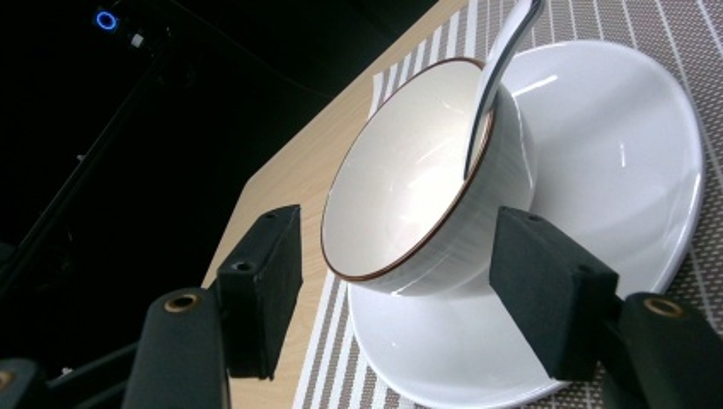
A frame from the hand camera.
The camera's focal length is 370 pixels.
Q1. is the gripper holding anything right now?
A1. doesn't look like it, the fingers are open around the bowl

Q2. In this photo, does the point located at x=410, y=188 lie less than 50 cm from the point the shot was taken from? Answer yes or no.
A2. Yes.

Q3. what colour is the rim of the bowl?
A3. the rim is brown.

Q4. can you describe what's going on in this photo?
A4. a white bowl with a spoon in it sits tilted in view on a white plate, with a striped placemat on a light wood table underneath. two dark gripper fingers reach in from the bottom on either side of the bowl. the area off to the left is mostly black.

